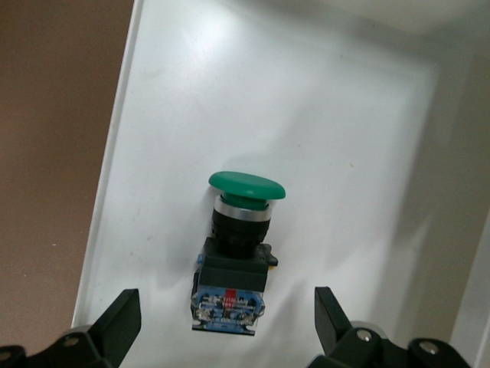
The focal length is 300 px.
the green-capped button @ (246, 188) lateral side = right
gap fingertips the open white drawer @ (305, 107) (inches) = 4
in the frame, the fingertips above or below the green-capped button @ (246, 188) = below
